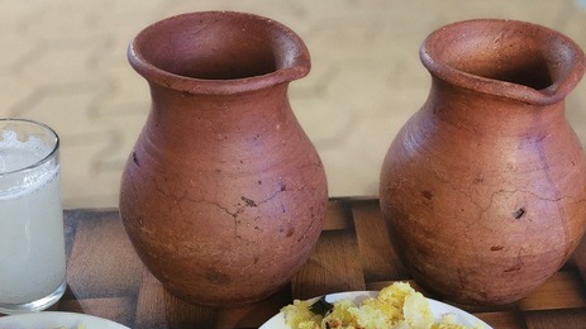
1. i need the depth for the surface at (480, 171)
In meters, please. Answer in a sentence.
The depth of the surface at (480, 171) is 0.787 meters.
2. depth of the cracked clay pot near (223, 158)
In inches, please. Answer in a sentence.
In camera coordinates, the cracked clay pot near (223, 158) has a depth of 30.4 inches.
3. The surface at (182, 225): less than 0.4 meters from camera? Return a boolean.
false
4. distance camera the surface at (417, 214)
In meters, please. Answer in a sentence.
The distance from the camera to the surface at (417, 214) is 0.814 meters.
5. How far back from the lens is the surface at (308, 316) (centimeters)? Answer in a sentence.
From the viewpoint of this photo, the surface at (308, 316) is 79.9 centimeters away.
